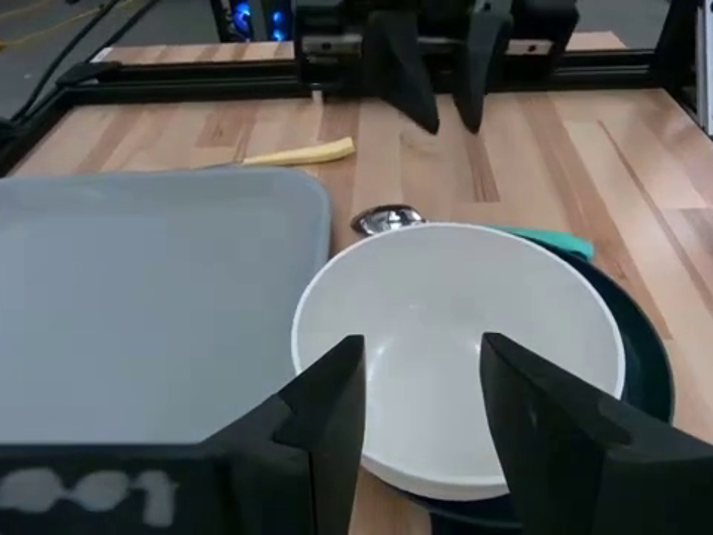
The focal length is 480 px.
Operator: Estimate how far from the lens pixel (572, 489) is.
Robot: Roughly 0.064m from the viewpoint.
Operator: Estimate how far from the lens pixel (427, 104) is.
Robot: Roughly 0.280m from the viewpoint.
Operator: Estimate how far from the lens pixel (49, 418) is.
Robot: Roughly 0.297m from the viewpoint.
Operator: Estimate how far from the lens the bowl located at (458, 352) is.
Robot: Roughly 0.283m from the viewpoint.
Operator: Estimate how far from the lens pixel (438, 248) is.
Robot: Roughly 0.275m from the viewpoint.
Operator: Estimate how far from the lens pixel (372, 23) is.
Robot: Roughly 0.291m from the viewpoint.
